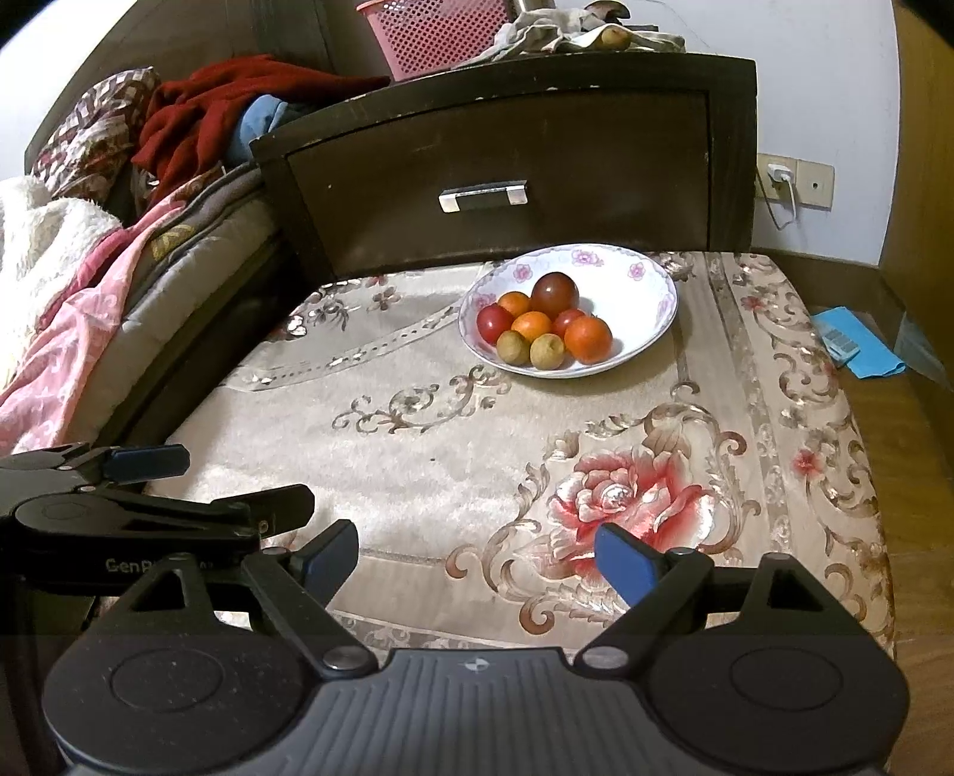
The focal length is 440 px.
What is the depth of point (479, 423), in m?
0.326
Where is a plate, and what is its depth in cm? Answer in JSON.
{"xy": [624, 286], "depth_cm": 36.9}
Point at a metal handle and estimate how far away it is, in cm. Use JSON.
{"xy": [488, 195], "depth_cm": 39.6}
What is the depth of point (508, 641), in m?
0.213
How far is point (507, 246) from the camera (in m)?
0.452
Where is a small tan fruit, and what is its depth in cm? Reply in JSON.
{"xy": [548, 351], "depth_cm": 31.3}
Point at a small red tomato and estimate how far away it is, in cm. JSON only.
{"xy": [495, 319], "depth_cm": 34.7}
